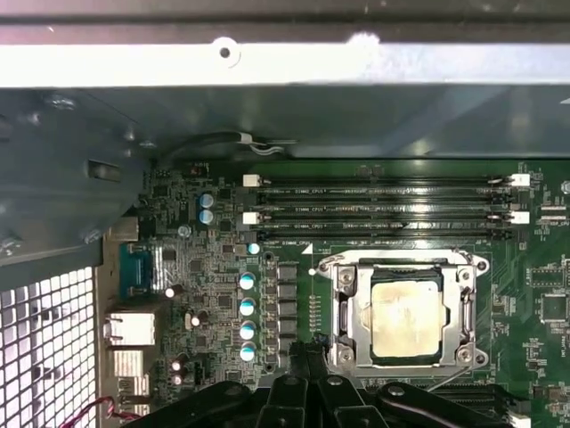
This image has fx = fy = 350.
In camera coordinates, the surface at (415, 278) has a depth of 0.205m.
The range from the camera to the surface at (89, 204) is 0.127m.
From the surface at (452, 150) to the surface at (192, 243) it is 0.155m.
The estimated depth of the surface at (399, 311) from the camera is 0.203m.
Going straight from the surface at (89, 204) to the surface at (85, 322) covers 0.070m.
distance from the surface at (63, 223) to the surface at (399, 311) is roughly 0.172m
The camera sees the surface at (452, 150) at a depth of 0.189m.
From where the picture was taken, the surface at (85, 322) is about 0.165m away.
